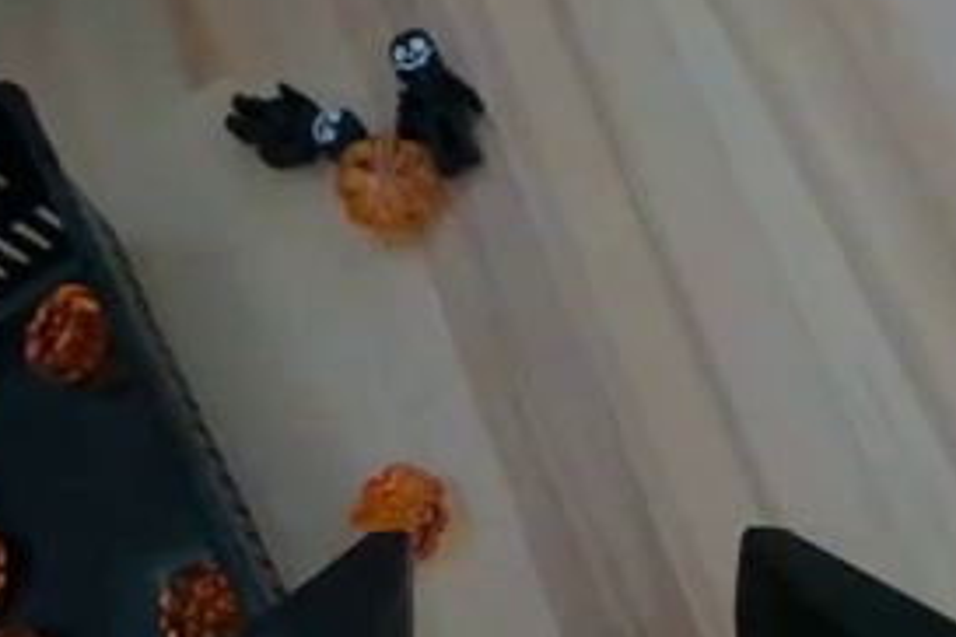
In this picture, how far from the camera is the orange pumpkin located at [386, 169]? No need to be exact. Reply in plain English.
Close to 27 centimetres.
Is the orange pumpkin located at [386, 169] more than 4 centimetres in width?
No.
